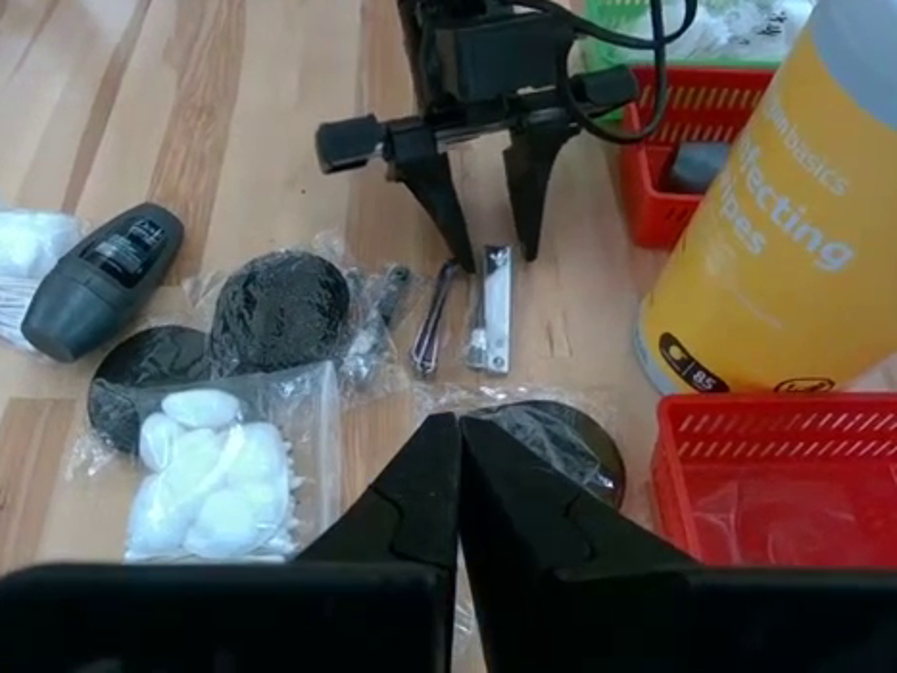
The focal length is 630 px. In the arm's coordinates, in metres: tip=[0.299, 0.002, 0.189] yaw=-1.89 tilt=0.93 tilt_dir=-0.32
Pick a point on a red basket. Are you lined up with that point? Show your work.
Red basket: at (840, 479)
Where the gripper would land if lowered straight down: (422, 615)
Error right in the image ≈ 0.208 m
Error up in the image ≈ 0.061 m
Image right, in the arm's axes = (cos(yaw), sin(yaw)) = (cos(-1.89), sin(-1.89)) = (-0.314, -0.949)
Image up, in the arm's axes = (-sin(yaw), cos(yaw)) = (0.949, -0.314)
Move = error right × image right + error up × image up = 0.208 × (-0.314, -0.949) + 0.061 × (0.949, -0.314) = (-0.007, -0.217) m
New position = tip + move = (0.299, 0.002) + (-0.007, -0.217) = (0.292, -0.215) m
Distance to move = √((-0.007)² + (-0.217)²) = 0.217 m
Lined up (within 0.02 m)? 0.217 ≥ 0.02, so no
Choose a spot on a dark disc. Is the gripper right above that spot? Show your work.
Dark disc: at (156, 362)
Where the gripper would land if lowered straight down: (422, 615)
Error right in the image ≈ -0.143 m
Error up in the image ≈ 0.123 m
Image right, in the arm's axes = (cos(yaw), sin(yaw)) = (cos(-1.89), sin(-1.89)) = (-0.314, -0.949)
Image up, in the arm's axes = (-sin(yaw), cos(yaw)) = (0.949, -0.314)
Move = error right × image right + error up × image up = -0.143 × (-0.314, -0.949) + 0.123 × (0.949, -0.314) = (0.162, 0.097) m
New position = tip + move = (0.299, 0.002) + (0.162, 0.097) = (0.461, 0.099) m
Distance to move = √(0.162² + 0.097²) = 0.189 m
Lined up (within 0.02 m)? 0.189 ≥ 0.02, so no
